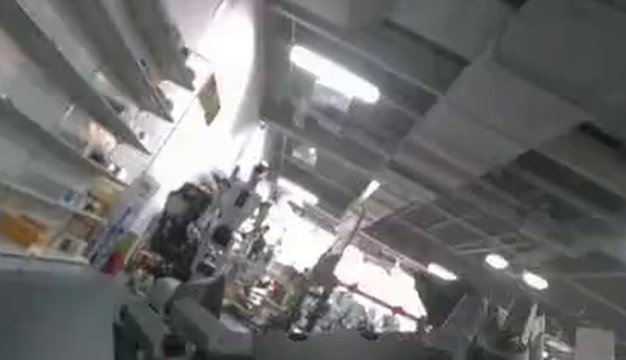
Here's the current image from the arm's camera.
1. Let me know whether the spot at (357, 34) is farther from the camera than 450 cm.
yep
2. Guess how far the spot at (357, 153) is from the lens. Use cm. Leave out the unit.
917
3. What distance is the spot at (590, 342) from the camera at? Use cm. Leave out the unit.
182
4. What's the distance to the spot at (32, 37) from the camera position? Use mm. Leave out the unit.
2136
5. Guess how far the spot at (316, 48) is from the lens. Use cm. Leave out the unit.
697
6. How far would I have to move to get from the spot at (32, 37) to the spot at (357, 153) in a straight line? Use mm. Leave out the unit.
7311
